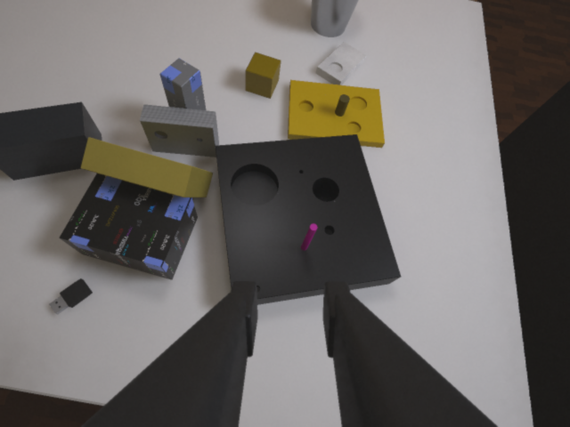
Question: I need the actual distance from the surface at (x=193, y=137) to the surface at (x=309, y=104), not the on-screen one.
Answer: About 16.2 cm

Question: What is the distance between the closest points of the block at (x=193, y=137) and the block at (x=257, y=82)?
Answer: About 8.8 cm

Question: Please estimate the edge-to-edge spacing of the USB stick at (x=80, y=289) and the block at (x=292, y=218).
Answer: About 13.0 cm

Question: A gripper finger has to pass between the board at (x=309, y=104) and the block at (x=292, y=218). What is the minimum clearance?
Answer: About 0.7 cm

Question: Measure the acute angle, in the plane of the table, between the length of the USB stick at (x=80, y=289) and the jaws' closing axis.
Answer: About 43°

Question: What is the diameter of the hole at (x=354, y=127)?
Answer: About 1.8 cm

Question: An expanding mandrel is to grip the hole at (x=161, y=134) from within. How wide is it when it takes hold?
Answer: About 1.4 cm

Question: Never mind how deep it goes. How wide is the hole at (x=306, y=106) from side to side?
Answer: About 1.9 cm

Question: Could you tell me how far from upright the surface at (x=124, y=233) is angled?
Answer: About 90°

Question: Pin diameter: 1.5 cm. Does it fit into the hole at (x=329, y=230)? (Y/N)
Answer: N

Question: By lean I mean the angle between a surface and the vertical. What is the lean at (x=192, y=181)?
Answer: About 1°

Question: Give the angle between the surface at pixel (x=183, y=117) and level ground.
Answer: About 0°

